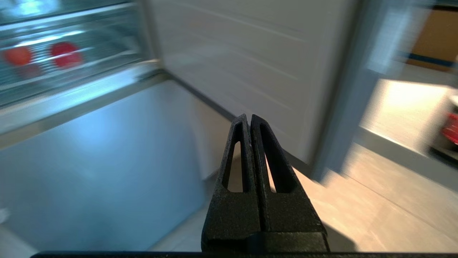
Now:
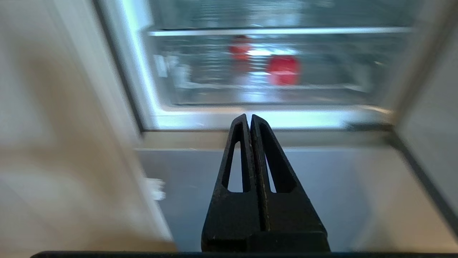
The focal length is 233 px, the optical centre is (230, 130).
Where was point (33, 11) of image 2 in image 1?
out of view
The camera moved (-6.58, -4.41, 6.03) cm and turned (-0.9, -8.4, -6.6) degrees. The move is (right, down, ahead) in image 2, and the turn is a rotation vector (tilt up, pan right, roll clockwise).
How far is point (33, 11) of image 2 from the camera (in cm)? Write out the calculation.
Same point in image 1: out of view, so can't triangulate
Depth by eye ≈ 40.4 cm
